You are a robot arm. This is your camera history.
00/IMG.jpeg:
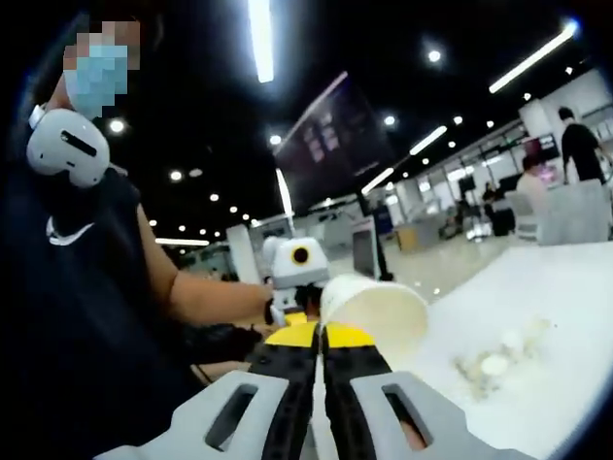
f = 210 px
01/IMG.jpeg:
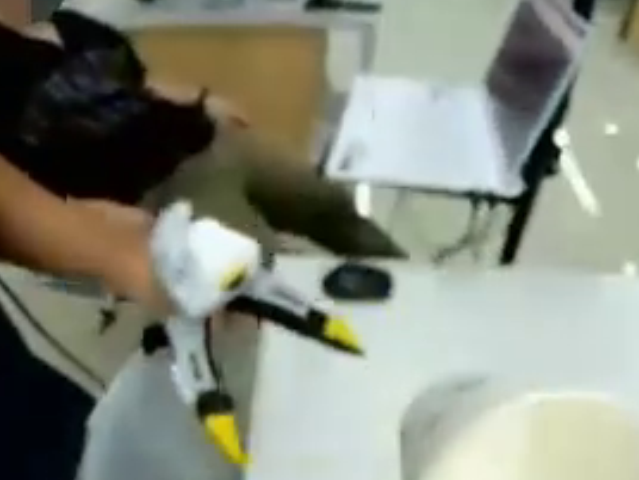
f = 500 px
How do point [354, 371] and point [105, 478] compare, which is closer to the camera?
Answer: point [105, 478]
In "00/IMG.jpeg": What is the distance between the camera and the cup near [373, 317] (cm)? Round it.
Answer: 15 centimeters
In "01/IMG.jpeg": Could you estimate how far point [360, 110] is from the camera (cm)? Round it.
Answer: 81 centimeters
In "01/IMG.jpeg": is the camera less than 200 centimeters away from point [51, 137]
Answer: yes
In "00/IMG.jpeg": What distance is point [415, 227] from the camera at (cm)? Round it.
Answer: 506 centimeters
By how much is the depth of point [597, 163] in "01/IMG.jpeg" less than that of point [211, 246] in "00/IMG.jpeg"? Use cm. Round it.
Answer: 326 centimeters
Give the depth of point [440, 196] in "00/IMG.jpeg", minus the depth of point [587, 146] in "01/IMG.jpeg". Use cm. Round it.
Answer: 171 centimeters
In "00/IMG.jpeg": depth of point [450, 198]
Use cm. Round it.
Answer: 447 centimeters
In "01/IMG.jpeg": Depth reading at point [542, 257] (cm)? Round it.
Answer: 214 centimeters
